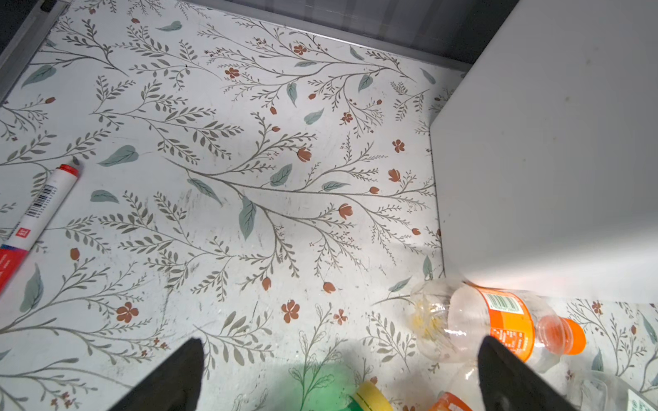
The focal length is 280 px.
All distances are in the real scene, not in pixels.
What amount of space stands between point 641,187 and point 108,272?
0.35 metres

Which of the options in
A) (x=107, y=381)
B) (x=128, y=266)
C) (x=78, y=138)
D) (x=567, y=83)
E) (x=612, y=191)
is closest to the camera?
(x=612, y=191)

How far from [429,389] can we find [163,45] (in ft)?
1.43

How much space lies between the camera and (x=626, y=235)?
0.13m

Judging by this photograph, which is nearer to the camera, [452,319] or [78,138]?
[452,319]

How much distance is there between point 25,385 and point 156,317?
8.3 centimetres

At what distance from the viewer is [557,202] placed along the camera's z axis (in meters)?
0.17

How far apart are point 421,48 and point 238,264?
0.41 m

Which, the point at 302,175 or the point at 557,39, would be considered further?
the point at 302,175

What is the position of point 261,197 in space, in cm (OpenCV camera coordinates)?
(-6.7, -0.8, 28.4)

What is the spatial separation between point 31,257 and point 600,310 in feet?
1.82

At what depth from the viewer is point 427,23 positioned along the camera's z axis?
1.304ft

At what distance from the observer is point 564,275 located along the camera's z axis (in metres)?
0.18

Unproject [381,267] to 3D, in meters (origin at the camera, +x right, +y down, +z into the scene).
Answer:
(0.054, 0.057, 0.282)

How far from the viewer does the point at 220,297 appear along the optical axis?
247mm

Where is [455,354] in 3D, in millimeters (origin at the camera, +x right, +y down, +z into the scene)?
(103, 113, 228)

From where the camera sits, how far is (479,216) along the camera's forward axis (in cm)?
24.1

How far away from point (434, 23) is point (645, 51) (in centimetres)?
32.4

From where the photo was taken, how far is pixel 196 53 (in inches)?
12.88

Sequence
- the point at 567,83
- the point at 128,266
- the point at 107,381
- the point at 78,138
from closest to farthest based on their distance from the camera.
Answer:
the point at 567,83, the point at 107,381, the point at 128,266, the point at 78,138

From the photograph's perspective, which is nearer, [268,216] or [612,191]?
[612,191]

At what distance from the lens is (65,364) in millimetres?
214

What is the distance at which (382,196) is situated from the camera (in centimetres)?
30.9
